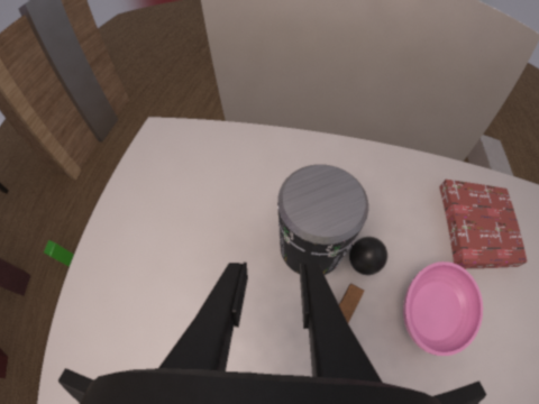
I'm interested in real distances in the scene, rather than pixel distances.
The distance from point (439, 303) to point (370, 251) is 117 mm.
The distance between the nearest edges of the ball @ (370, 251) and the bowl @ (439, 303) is 36 mm.
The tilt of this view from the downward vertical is 30 degrees.
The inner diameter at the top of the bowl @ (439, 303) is 99 mm.
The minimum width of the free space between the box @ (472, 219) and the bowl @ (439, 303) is 10 mm.
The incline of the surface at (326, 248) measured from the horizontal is 89 degrees.
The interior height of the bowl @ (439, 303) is 23 mm.
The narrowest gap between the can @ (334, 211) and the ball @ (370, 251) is 4 mm.
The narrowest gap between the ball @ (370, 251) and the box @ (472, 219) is 105 mm.
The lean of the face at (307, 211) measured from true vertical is 90 degrees.
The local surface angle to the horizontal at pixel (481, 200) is 0 degrees.
